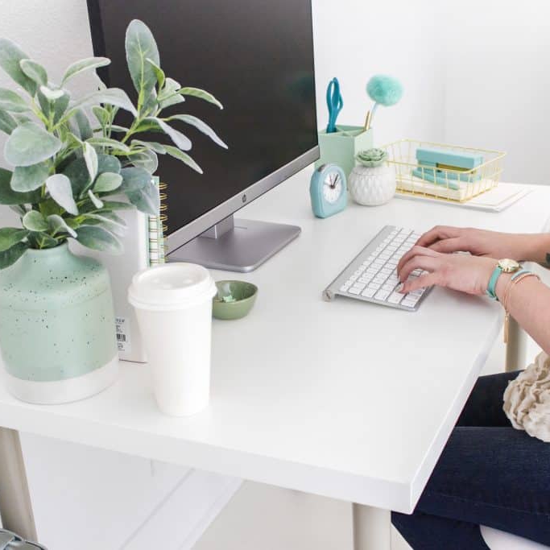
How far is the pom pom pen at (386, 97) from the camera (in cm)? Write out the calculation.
Opposite edges: (371, 77), (370, 127)
True size parallel to the image plane ~ 10.1 cm
Size in pixels = sqrt((371 - 370)**2 + (127 - 77)**2) = 50 px
Focal length ~ 810 px
Distance = focal length * true size / size in pixels = 810 * 10.1 / 50 = 163.6 cm
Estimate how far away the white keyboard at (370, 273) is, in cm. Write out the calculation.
Opposite edges: (324, 289), (431, 288)
True size parallel to the image plane ~ 15.7 cm
Size in pixels = sqrt((431 - 324)**2 + (289 - 288)**2) = 107 px
Distance = focal length * true size / size in pixels = 810 * 15.7 / 107 = 118.9 cm
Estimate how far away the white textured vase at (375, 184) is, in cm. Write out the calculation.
Opposite edges: (348, 184), (396, 184)
True size parallel to the image plane ~ 9.2 cm
Size in pixels = 396 - 348 = 48 px
Distance = focal length * true size / size in pixels = 810 * 9.2 / 48 = 155.2 cm
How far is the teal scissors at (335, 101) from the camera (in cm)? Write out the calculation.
Opposite edges: (334, 77), (334, 132)
True size parallel to the image plane ~ 11.4 cm
Size in pixels = 132 - 77 = 55 px
Distance = focal length * true size / size in pixels = 810 * 11.4 / 55 = 167.9 cm
